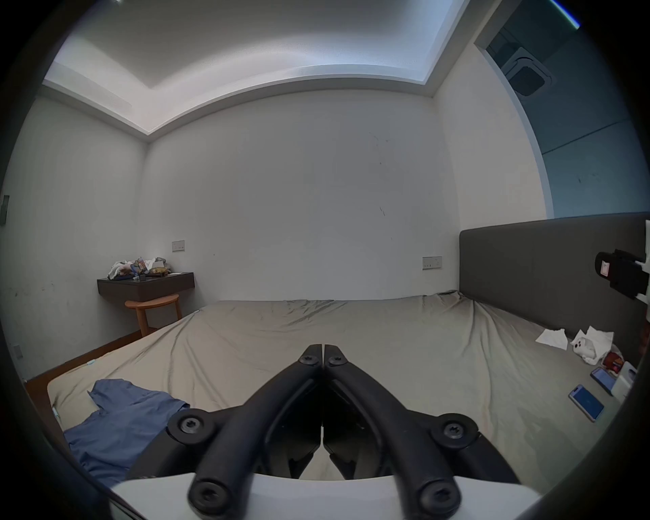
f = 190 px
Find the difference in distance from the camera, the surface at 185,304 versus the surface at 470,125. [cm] 59
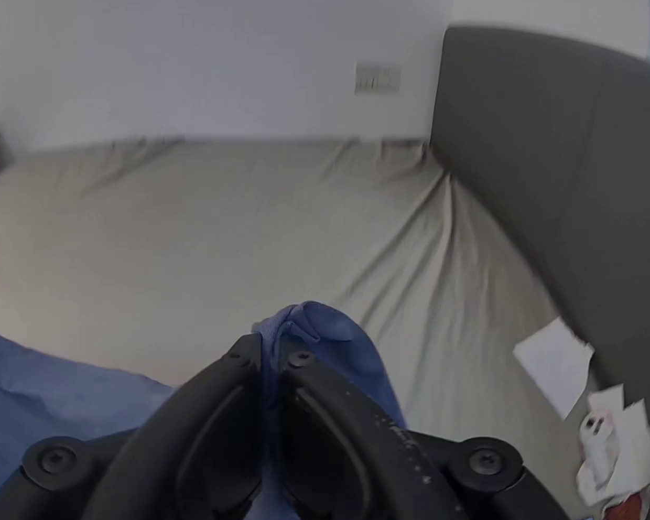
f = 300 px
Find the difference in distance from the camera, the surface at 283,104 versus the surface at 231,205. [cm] 29
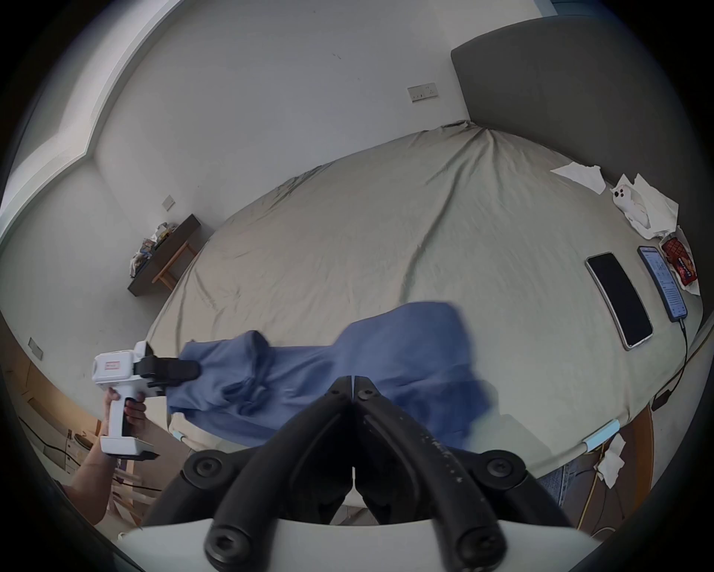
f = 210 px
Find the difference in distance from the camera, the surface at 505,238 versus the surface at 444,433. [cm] 15
